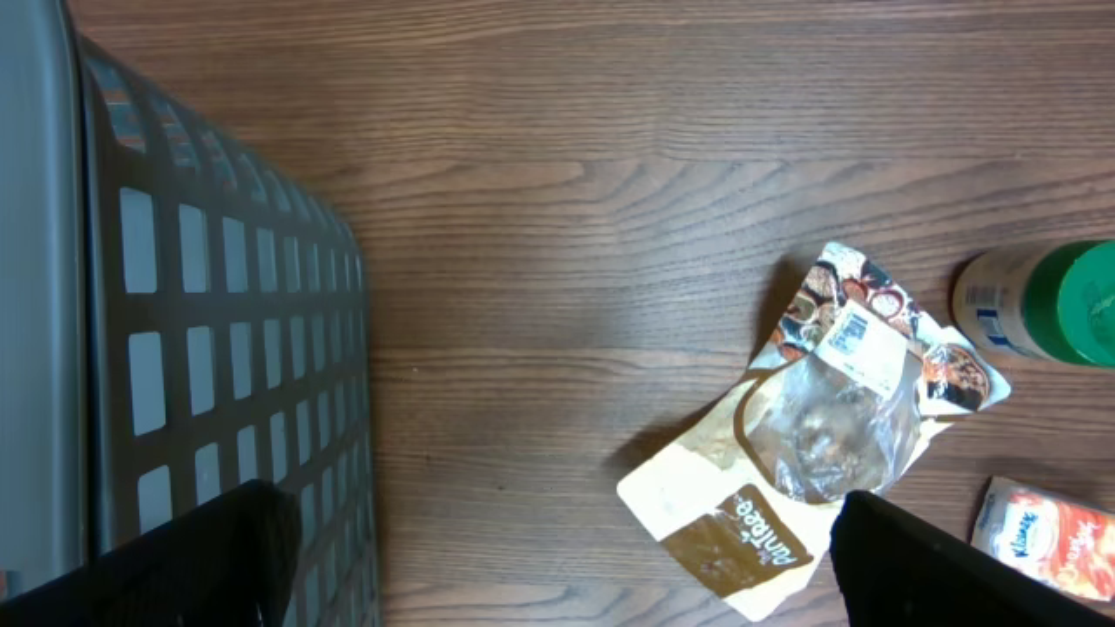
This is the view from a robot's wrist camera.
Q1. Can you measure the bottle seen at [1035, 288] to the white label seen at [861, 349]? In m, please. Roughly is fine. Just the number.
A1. 0.09

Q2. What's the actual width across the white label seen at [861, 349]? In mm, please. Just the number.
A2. 48

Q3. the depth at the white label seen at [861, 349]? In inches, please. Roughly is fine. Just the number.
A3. 13

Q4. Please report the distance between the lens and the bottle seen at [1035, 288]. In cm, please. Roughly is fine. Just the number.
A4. 29

